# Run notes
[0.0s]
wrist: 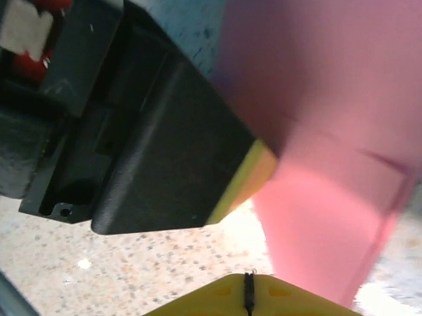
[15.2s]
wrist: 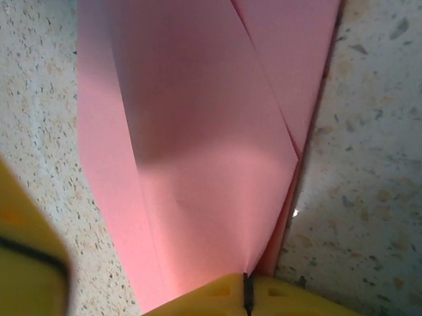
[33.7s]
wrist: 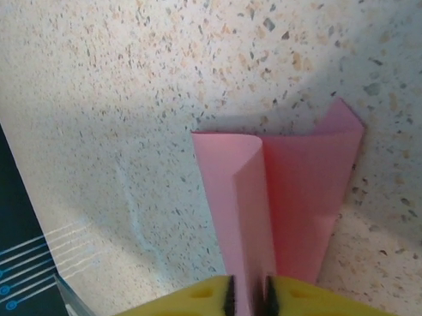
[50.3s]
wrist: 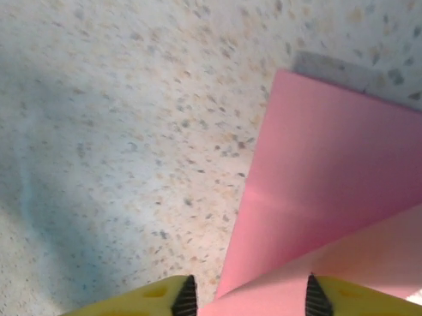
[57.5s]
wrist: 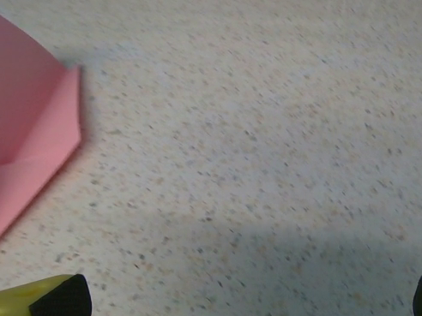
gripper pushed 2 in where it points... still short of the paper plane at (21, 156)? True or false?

True

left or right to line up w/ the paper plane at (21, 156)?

Left

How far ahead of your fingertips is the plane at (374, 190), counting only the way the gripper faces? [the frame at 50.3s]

Approx. 0.8 in

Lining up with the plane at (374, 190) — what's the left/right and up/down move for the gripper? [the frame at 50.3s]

1.5 in right, 0.8 in up

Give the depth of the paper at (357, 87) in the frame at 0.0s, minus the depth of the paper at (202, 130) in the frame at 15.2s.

1.6 in

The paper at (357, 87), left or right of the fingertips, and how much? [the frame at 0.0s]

1.5 in right

